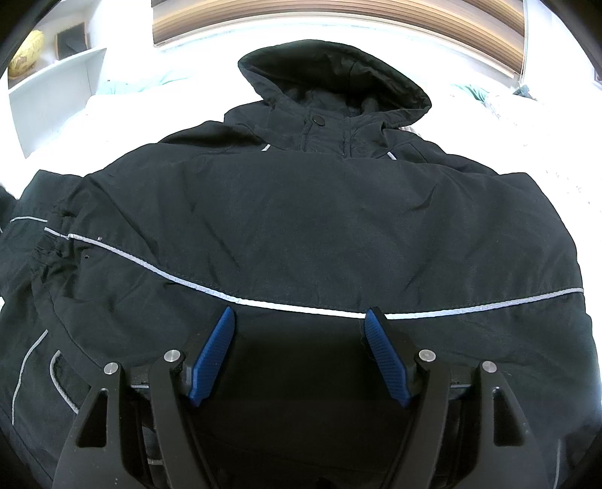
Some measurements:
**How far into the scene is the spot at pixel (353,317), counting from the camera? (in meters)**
Approximately 0.12 meters

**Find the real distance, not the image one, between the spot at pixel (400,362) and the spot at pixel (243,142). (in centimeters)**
Approximately 21 centimeters

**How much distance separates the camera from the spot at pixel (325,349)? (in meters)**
Approximately 0.11 meters

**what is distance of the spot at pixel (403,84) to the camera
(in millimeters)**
Approximately 240 millimeters

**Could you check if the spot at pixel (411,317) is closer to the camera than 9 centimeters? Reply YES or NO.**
NO

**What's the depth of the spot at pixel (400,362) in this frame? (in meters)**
Approximately 0.07 meters

